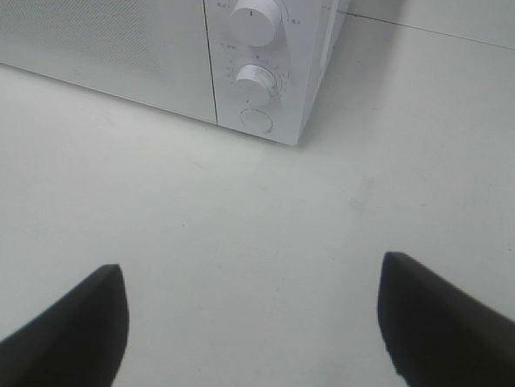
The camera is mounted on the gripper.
To aim at the white dial knob at (256, 19), where should the TCP go, across and up or down? A rough figure will do. Write numbers in words.
Answer:
one centimetre right / six centimetres up
How far past the fingertips, in the pointing direction, is the white dial knob at (256, 19)? A rough figure will do. Write numbers in words.
Answer:
twenty-five centimetres
